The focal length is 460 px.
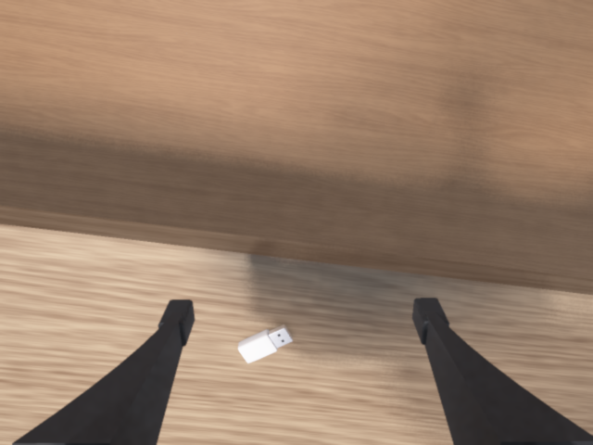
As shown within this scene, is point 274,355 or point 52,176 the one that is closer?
point 274,355

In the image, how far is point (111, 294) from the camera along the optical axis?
29.6 centimetres

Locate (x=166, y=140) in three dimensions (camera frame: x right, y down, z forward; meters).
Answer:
(-0.283, -0.179, 1.012)

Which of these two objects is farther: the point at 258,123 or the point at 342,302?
the point at 258,123

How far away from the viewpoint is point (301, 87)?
3.207 feet

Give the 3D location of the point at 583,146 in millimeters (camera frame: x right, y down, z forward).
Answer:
(647, -170, 1049)

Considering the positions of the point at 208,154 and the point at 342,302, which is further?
the point at 208,154

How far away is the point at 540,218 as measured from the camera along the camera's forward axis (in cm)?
111.5

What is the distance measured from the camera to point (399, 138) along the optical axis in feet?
3.371

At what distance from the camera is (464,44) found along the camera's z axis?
955 mm

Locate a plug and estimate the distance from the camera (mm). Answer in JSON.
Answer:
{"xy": [264, 343], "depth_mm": 304}

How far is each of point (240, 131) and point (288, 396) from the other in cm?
75.8

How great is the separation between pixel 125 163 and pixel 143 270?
80.8cm

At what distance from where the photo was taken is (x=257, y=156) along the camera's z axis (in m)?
1.033

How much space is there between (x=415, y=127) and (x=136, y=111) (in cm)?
60.2

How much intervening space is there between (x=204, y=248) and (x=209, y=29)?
76.4 cm

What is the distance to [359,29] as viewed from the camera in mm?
936

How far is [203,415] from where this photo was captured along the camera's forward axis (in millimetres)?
339
